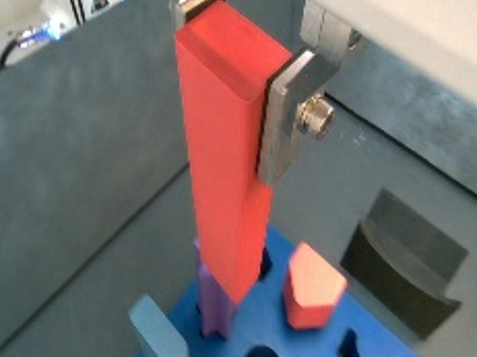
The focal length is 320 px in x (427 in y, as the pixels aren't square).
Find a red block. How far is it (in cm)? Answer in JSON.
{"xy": [226, 62], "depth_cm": 11.8}
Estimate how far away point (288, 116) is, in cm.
11.3
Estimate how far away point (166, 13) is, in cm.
50.0
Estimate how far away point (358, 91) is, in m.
0.586
